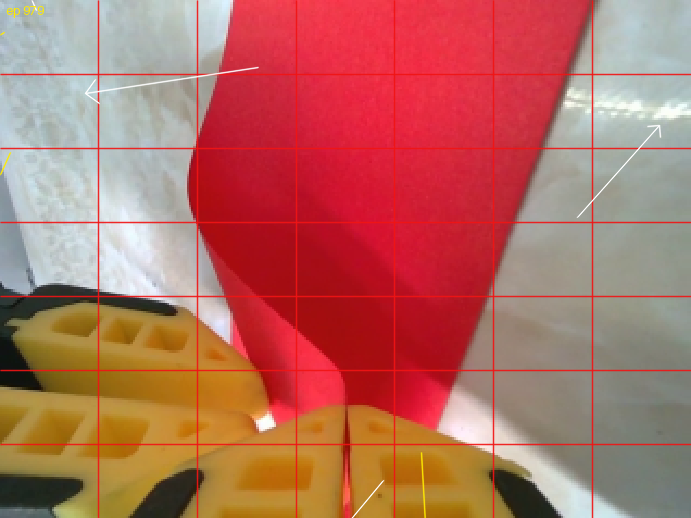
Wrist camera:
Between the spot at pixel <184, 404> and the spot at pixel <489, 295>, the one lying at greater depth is the spot at pixel <184, 404>.
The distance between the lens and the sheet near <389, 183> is 9.8 centimetres.
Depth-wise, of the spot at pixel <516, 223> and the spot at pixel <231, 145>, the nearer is the spot at pixel <516, 223>.
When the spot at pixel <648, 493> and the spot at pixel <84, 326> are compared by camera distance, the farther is the spot at pixel <84, 326>.
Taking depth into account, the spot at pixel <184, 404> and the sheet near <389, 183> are 7.6 centimetres apart.
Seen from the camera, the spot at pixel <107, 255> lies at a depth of 27.5 centimetres.
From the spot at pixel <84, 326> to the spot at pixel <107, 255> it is 17.9 centimetres.
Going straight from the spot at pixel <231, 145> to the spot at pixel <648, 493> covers 13.5 centimetres.
